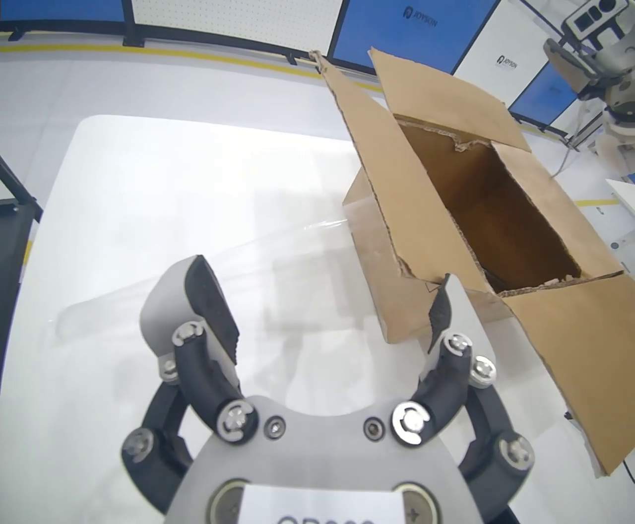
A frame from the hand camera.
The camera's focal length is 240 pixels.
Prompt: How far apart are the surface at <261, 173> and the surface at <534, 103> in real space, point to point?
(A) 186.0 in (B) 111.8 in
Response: A

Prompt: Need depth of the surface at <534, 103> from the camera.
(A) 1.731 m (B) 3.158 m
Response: B

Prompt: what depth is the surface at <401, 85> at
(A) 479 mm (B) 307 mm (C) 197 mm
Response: B

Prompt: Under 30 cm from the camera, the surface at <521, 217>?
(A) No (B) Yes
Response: A

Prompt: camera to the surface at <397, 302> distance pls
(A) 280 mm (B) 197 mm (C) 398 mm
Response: A

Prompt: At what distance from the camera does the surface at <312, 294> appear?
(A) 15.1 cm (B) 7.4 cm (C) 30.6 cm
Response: C

